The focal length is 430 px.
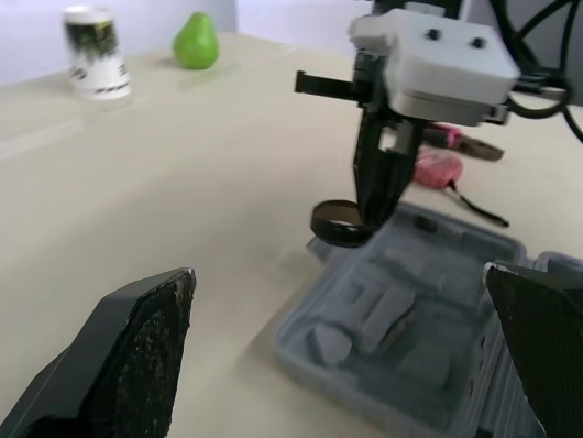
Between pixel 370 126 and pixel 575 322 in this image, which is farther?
pixel 370 126

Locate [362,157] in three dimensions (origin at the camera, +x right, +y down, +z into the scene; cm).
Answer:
(4.2, -3.5, 25.5)

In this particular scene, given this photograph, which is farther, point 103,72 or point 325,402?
point 103,72

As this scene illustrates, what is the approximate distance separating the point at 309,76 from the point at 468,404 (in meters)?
0.199

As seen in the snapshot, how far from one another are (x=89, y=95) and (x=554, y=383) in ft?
2.232

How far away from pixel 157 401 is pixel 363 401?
0.172 meters

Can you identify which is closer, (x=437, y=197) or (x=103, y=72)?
(x=437, y=197)

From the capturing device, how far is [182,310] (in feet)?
0.314

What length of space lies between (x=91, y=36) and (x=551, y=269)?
1.971 ft

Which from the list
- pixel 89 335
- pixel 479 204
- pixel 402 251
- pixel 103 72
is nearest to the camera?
pixel 89 335

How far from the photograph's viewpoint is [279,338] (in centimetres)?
25.3

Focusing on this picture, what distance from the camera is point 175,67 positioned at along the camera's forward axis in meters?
0.756

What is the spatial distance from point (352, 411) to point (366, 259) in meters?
0.121

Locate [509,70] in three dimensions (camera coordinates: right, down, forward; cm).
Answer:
(7.6, -5.1, 15.1)

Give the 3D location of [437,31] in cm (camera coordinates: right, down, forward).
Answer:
(5.4, -7.0, 16.4)

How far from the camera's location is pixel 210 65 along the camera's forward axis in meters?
0.758

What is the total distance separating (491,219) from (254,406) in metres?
0.272

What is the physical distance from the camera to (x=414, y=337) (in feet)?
0.853

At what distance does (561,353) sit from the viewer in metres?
0.072

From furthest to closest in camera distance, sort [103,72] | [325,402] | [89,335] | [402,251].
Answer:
[103,72], [402,251], [325,402], [89,335]

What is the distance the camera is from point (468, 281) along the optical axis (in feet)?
1.001

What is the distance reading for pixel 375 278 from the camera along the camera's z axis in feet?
0.992

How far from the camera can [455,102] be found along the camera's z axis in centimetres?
15.6
